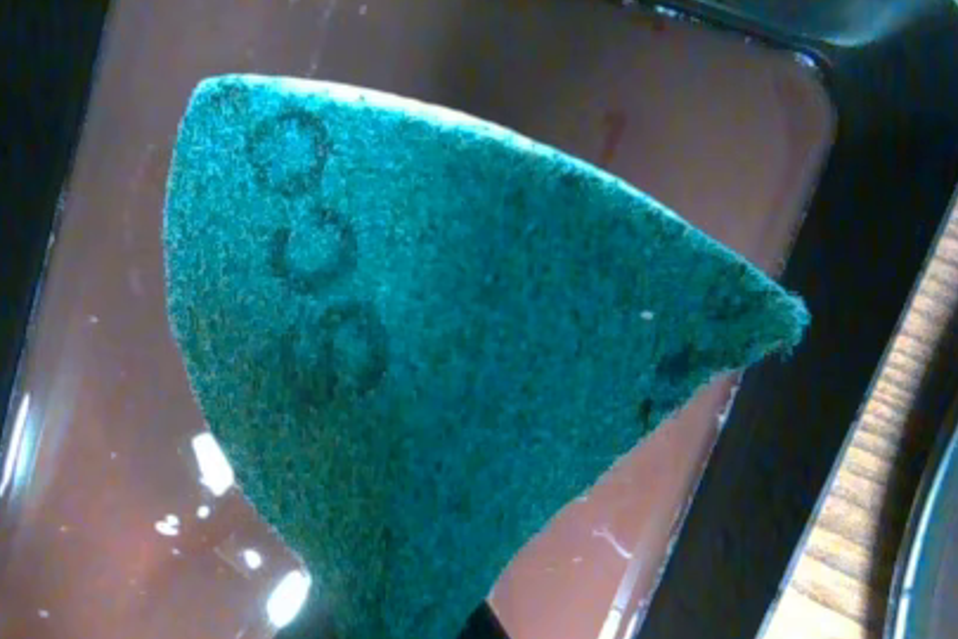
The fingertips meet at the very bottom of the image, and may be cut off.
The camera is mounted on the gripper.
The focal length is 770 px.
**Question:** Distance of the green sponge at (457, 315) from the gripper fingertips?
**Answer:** 45 mm

